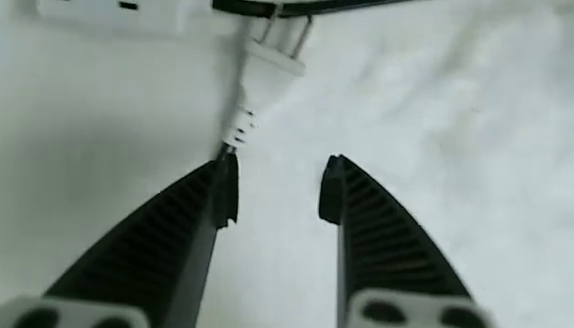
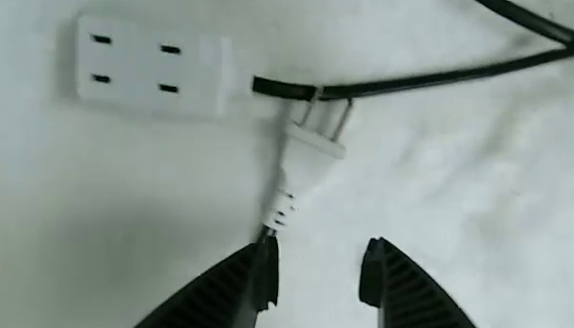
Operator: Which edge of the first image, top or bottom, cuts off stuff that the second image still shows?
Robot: Top.
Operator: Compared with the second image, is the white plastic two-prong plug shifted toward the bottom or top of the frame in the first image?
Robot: Top.
